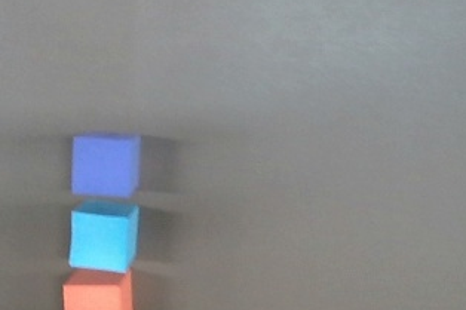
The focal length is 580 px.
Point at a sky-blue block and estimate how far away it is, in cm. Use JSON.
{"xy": [103, 224], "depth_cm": 61.0}
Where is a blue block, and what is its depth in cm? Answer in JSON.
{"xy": [106, 160], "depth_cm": 60.0}
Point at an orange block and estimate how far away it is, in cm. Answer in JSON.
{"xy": [98, 295], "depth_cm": 61.8}
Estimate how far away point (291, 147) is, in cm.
64.1
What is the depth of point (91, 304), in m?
0.619
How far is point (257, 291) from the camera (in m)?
0.662
